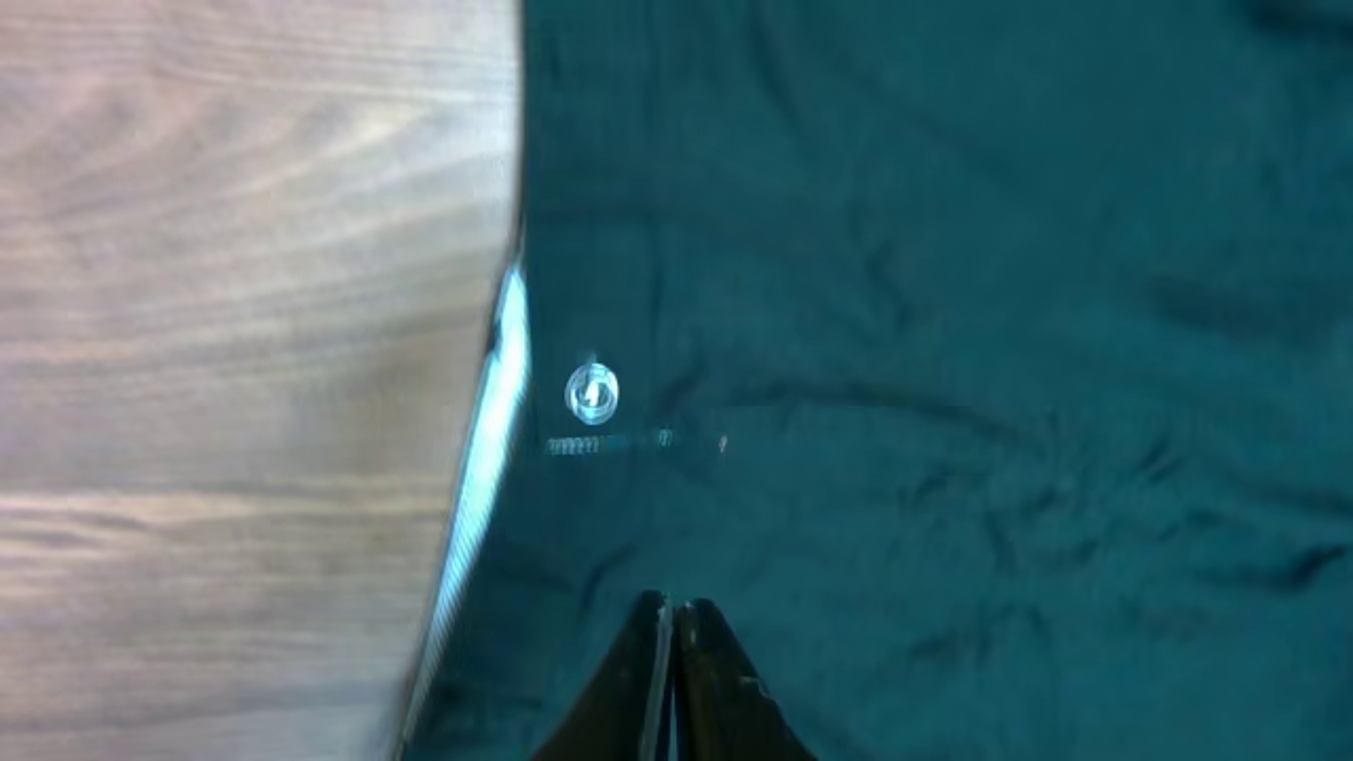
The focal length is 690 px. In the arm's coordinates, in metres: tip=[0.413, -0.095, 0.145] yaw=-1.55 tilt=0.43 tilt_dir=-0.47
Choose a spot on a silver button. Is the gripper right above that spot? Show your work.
Silver button: at (595, 387)
Where the gripper would land: (588, 444)
Error right in the image ≈ 0.002 m
Error up in the image ≈ 0.020 m
Image right, in the arm's axes = (cos(yaw), sin(yaw)) = (cos(-1.55), sin(-1.55)) = (0.021, -1.000)
Image up, in the arm's axes = (-sin(yaw), cos(yaw)) = (1.000, 0.021)
Move = error right × image right + error up × image up = 0.002 × (0.021, -1.000) + 0.020 × (1.000, 0.021) = (0.020, -0.002) m
New position = tip + move = (0.413, -0.095) + (0.020, -0.002) = (0.433, -0.097) m
Length of the move = √(0.020² + (-0.002)²) = 0.02010 m
Lined up (within 0.02 m)? 0.02010 ≥ 0.02, so no
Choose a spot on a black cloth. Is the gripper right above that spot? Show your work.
Black cloth: at (941, 233)
Where the gripper would land: (588, 444)
Error right in the image ≈ 0.134 m
Error up in the image ≈ 0.077 m
Image right, in the arm's axes = (cos(yaw), sin(yaw)) = (cos(-1.55), sin(-1.55)) = (0.021, -1.000)
Image up, in the arm's axes = (-sin(yaw), cos(yaw)) = (1.000, 0.021)
Move = error right × image right + error up × image up = 0.134 × (0.021, -1.000) + 0.077 × (1.000, 0.021) = (0.080, -0.132) m
New position = tip + move = (0.413, -0.095) + (0.080, -0.132) = (0.493, -0.227) m
Length of the move = √(0.080² + (-0.132)²) = 0.154 m
Lined up (within 0.02 m)? 0.154 ≥ 0.02, so no
